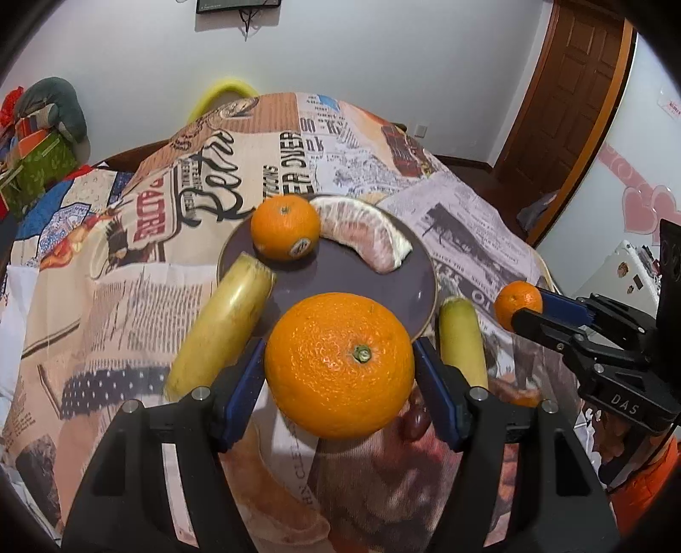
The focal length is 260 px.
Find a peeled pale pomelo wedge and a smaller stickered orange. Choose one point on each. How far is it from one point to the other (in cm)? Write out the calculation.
Peeled pale pomelo wedge: pixel (366, 238), depth ≈ 25.0 cm
Smaller stickered orange: pixel (285, 226), depth ≈ 20.8 cm
Difference across the image ≈ 7.0 cm
Depth difference = 25.0 - 20.8 = 4.2 cm
Distance = √(difference across the image² + depth difference²) = √(7.0² + 4.2²) = 8.2 cm
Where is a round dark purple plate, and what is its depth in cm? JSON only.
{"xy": [383, 294], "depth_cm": 23.0}
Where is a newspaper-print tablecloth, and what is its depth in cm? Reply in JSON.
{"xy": [128, 298], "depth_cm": 16.8}
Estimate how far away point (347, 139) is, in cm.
47.7
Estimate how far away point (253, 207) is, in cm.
28.2
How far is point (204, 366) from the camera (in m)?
0.128
